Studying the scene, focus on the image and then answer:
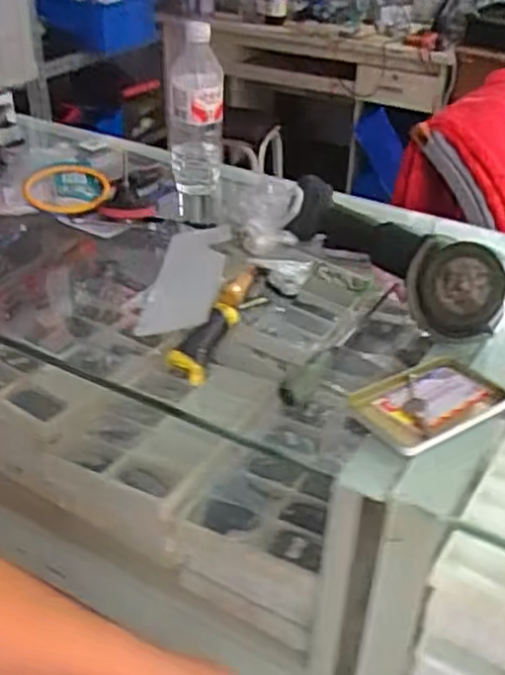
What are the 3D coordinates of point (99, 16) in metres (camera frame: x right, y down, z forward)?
(-0.513, -1.074, 2.518)

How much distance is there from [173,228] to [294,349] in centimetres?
21.8

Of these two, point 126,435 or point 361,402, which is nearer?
point 361,402

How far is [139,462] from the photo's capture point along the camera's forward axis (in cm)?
81.8

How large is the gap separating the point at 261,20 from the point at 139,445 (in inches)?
87.54

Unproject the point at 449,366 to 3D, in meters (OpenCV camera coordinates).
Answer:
(0.190, 0.028, 0.716)

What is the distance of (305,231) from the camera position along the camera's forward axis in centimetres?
88.9

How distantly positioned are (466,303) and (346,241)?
193 millimetres

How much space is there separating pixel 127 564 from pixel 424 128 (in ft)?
3.021

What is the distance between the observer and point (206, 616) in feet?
2.664

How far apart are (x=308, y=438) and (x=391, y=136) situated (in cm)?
208.7

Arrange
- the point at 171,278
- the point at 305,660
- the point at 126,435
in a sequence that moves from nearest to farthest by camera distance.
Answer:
the point at 305,660
the point at 126,435
the point at 171,278

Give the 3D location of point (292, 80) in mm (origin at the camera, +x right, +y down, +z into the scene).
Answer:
(144, -932, 2724)

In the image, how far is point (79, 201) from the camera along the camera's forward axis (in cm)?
97.4

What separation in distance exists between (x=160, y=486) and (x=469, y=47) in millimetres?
2011

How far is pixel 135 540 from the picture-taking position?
2.672 ft

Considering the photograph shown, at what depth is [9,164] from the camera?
106.0 centimetres

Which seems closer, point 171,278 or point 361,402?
point 361,402

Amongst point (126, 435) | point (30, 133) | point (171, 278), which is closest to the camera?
point (126, 435)

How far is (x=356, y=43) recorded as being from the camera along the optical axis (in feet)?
8.207

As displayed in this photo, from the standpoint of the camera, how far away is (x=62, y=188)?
39.70 inches

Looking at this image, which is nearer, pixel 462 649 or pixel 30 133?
pixel 462 649

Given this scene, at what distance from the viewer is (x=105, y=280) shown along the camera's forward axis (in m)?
1.255
